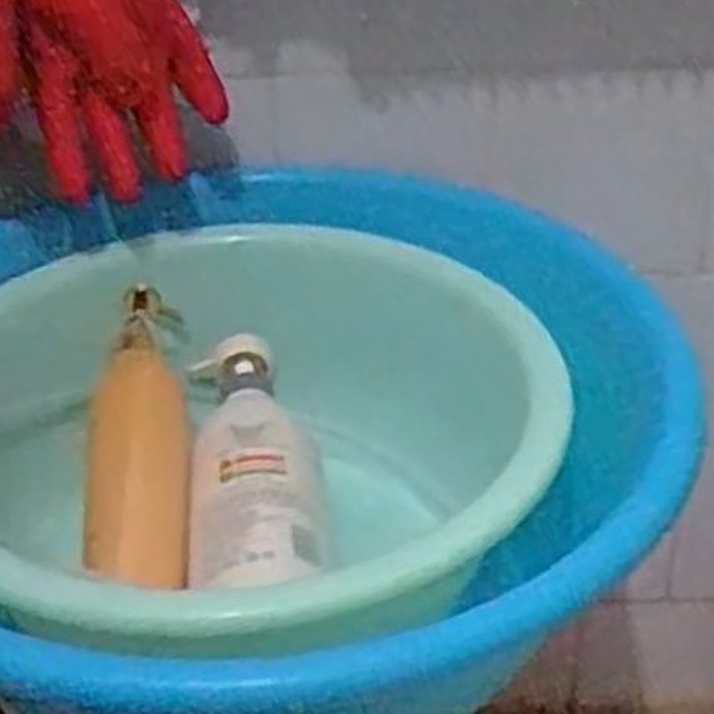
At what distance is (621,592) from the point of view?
1.01 meters

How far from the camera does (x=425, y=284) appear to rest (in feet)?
2.57

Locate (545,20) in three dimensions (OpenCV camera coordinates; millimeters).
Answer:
(122, -217, 773)

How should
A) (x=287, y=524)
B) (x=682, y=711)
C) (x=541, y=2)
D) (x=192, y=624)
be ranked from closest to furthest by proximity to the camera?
(x=192, y=624)
(x=287, y=524)
(x=541, y=2)
(x=682, y=711)

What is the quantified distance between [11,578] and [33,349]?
233mm

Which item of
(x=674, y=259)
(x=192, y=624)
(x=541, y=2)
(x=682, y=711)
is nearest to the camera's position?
(x=192, y=624)

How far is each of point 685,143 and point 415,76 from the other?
19.2cm

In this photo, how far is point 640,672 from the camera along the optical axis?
103.2 cm

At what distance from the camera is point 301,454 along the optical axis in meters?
0.66

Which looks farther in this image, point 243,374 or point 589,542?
point 243,374

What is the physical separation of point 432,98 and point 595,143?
11.8 centimetres

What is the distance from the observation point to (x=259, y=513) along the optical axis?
2.042ft

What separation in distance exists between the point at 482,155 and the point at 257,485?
33.4 cm

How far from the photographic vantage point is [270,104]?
0.83 metres

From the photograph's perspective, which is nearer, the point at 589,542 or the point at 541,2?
the point at 589,542

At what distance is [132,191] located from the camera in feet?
2.73

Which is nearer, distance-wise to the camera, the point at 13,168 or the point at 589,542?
the point at 589,542

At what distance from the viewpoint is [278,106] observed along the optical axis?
0.84 m

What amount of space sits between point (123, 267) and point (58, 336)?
0.06 metres

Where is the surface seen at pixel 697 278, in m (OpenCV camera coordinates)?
(0.248, -0.058, 0.874)

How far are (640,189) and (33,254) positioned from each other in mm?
424

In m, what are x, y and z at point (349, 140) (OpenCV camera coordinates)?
(-0.006, -0.156, 0.862)

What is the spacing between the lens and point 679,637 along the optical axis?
3.332 feet
